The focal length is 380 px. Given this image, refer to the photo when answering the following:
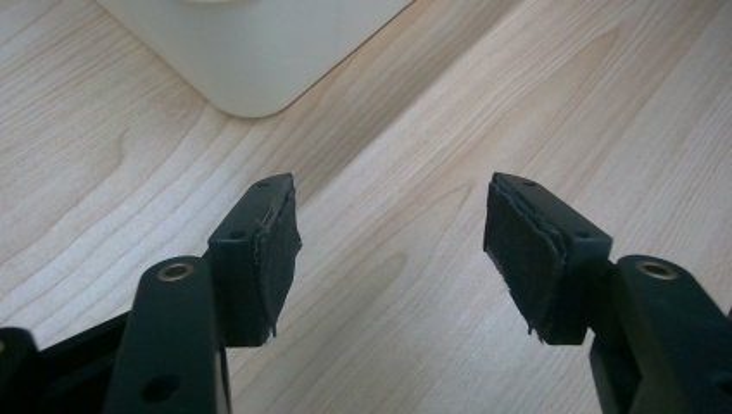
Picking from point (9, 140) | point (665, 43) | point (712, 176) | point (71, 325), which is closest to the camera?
point (71, 325)

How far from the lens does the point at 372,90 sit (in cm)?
19.2

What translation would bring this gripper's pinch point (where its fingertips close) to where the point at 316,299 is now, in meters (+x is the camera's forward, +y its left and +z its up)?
(0.044, 0.030, -0.036)

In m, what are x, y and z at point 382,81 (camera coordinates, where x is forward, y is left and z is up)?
(0.194, -0.008, 0.065)

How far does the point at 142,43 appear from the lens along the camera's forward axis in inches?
7.43

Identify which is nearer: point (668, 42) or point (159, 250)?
point (159, 250)

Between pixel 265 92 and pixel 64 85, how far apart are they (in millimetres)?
104

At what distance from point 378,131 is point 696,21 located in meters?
0.217

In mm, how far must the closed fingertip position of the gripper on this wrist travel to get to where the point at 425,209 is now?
64

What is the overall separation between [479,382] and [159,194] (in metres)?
0.157

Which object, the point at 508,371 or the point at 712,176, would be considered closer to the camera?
the point at 508,371

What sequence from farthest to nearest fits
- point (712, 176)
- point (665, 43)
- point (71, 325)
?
point (665, 43), point (712, 176), point (71, 325)

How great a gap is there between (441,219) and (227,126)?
4.32 inches

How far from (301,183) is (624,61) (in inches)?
7.77

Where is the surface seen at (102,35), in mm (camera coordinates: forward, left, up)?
(189, 134, 87)

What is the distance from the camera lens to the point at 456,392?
0.487 ft

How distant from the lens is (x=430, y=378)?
0.489 feet

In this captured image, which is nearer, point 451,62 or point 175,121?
point 175,121

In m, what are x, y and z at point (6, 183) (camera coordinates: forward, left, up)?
(0.160, 0.155, 0.010)

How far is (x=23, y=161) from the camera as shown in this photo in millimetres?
164

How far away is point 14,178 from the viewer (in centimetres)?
16.1

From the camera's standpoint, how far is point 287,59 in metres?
0.148

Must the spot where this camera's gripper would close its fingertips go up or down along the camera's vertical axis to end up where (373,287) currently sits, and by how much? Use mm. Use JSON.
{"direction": "down", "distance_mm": 32}

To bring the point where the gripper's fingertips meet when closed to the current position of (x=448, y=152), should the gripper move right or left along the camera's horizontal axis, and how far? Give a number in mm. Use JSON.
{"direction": "right", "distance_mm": 30}

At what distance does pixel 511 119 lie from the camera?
193 mm

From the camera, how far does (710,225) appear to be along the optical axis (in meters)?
0.183

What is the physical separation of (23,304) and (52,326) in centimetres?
1.5
